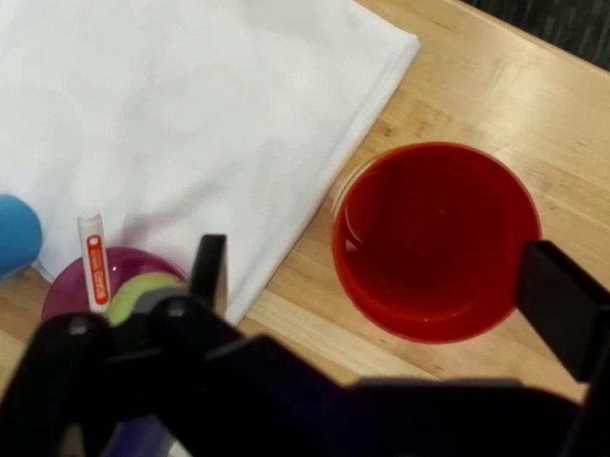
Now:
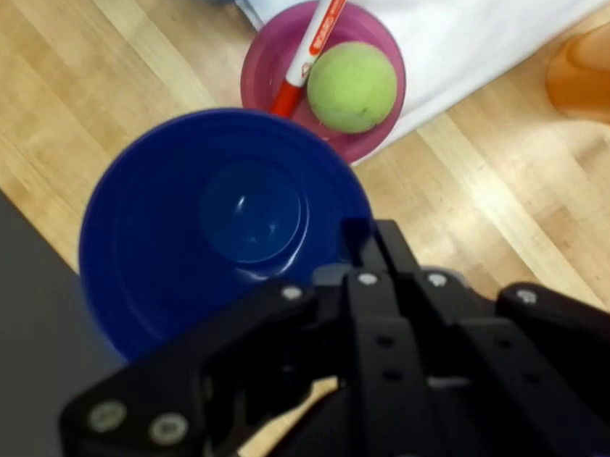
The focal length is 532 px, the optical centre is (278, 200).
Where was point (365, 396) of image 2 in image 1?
on the gripper
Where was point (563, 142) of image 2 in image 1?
hidden
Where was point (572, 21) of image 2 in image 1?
[337, 169]
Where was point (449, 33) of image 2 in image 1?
[234, 220]
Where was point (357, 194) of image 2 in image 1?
moved
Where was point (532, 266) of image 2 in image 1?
hidden
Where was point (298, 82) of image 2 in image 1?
hidden
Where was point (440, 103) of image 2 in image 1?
[256, 282]
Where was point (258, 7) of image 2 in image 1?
[49, 265]
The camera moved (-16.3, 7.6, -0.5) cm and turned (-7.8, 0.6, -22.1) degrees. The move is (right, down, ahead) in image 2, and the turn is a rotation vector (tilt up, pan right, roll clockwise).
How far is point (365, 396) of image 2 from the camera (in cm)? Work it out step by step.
In image 1: it moves with the camera, so can't triangulate
Estimated depth ≈ 8.1 cm
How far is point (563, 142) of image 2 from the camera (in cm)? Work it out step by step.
In image 1: hidden, so can't triangulate
Estimated depth ≈ 42.2 cm
